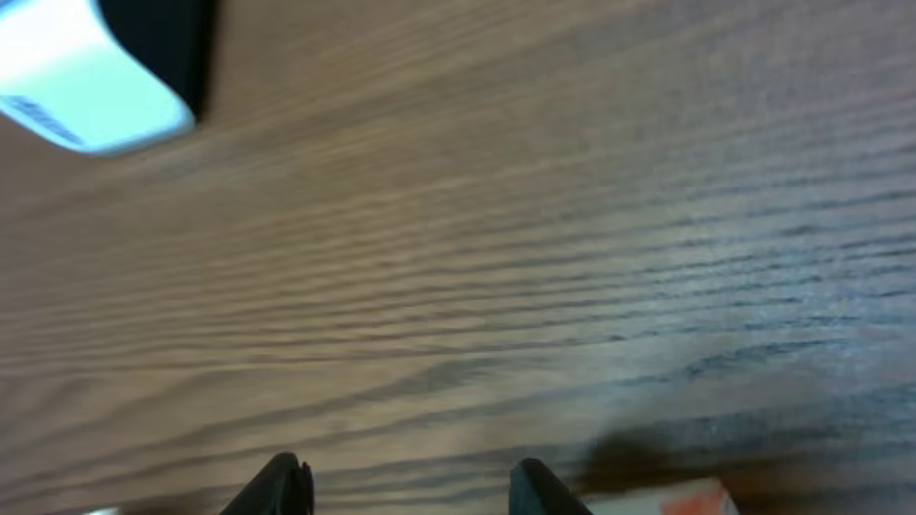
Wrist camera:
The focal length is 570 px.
> Find the gripper displacement, left-right and up-down in the camera view, that aligns it with the white barcode scanner at (73, 37). In cm, please. Number only. Positive means right and down.
(-12.3, -6.5)
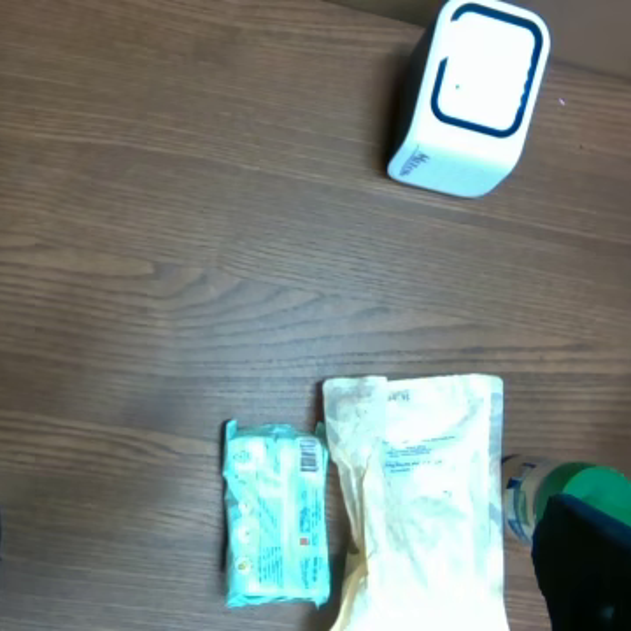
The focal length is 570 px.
> Find the gripper displacement, left-right and up-down in the camera view, that aligns it with the white barcode scanner at (479, 58). In cm, please. Number only. Positive means right and down.
(15.9, -6.0)
